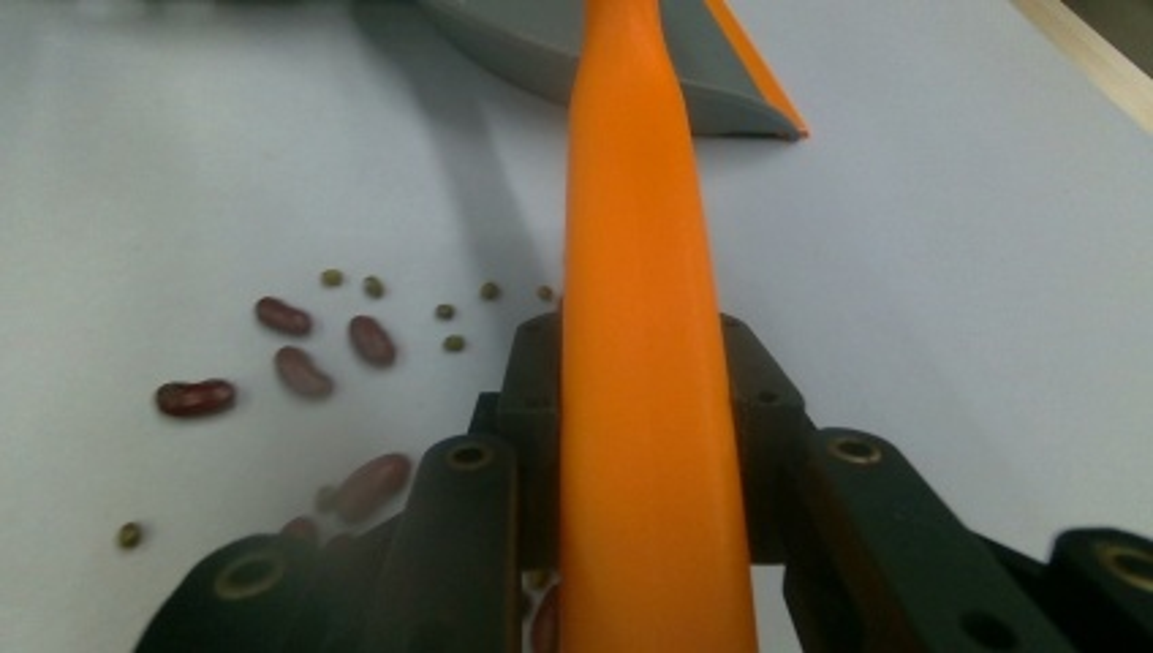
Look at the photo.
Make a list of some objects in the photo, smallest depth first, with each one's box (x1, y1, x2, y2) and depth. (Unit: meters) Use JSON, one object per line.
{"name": "red kidney bean", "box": [280, 517, 321, 544], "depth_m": 0.119}
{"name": "red kidney bean", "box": [334, 454, 411, 522], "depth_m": 0.126}
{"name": "red kidney bean", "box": [155, 378, 237, 419], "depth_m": 0.132}
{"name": "red kidney bean", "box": [275, 346, 334, 397], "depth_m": 0.137}
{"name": "red kidney bean", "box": [348, 316, 397, 367], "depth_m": 0.144}
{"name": "red kidney bean", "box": [256, 297, 313, 337], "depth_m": 0.144}
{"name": "gray dustpan", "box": [419, 0, 808, 139], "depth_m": 0.183}

